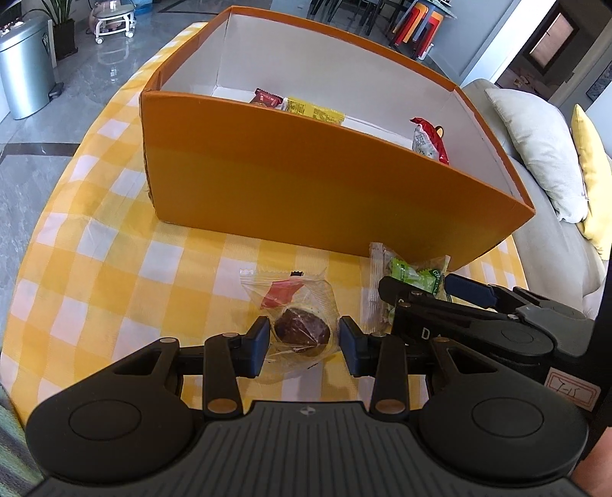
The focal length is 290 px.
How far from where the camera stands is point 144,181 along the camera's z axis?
20.9cm

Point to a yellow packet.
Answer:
[314,111]

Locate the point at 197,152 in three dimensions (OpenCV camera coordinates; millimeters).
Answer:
(-60, -56, 141)

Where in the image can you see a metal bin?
(22, 73)

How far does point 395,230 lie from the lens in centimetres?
20.7

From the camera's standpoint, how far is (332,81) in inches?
11.59

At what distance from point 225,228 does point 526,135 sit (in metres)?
0.739

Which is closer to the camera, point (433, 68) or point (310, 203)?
point (310, 203)

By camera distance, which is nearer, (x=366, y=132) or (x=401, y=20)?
(x=366, y=132)

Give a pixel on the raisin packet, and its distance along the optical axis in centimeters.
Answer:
(413,275), 21.3 centimeters

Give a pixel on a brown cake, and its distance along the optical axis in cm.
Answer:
(301, 328), 14.7 cm

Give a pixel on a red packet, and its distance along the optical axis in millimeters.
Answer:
[428, 139], 268 millimeters

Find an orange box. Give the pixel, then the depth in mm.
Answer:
(306, 183), 165 mm

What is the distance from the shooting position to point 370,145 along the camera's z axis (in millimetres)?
139

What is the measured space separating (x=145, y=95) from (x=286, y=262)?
0.152 meters

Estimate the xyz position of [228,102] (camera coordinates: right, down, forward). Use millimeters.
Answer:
(-37, -71, 115)

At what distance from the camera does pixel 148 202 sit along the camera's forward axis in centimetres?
20.2

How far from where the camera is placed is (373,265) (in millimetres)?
222

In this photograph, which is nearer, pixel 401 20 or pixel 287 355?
pixel 287 355

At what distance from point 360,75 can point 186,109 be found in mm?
252

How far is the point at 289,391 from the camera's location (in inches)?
6.82

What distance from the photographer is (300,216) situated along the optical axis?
0.194 m

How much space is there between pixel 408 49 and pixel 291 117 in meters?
2.930
